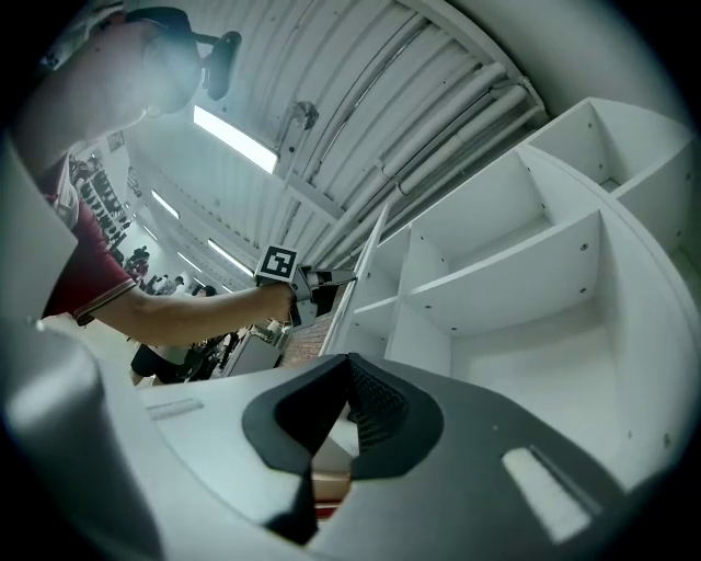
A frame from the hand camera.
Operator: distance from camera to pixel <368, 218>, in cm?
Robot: About 128.7 cm
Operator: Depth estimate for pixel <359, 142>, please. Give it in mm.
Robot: About 1174 mm
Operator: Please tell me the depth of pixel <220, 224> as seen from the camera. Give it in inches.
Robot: About 104.2 in
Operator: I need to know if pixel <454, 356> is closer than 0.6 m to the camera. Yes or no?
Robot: Yes
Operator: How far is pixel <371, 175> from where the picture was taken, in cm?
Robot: About 136.7 cm
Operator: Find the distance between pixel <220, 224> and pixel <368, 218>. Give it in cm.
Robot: About 304.1 cm
